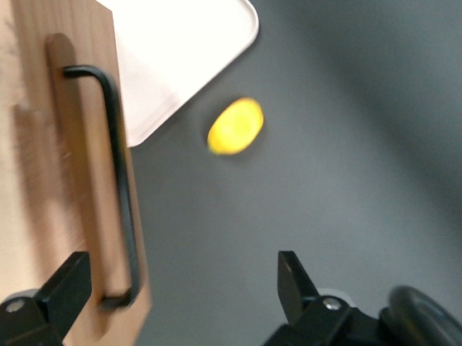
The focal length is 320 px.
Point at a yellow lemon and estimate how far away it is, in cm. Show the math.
Position in the image: (236, 127)
Opposite edges: (212, 152), (259, 105)
Span in the image = √((259 - 212)² + (152 - 105)²) = 66 px
Real span ≈ 8.8 cm
Distance = focal length · real span / span in the image = 320 · 8.8 / 66 = 42.7 cm
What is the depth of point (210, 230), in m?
0.487
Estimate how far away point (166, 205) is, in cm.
49.1
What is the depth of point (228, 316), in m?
0.506
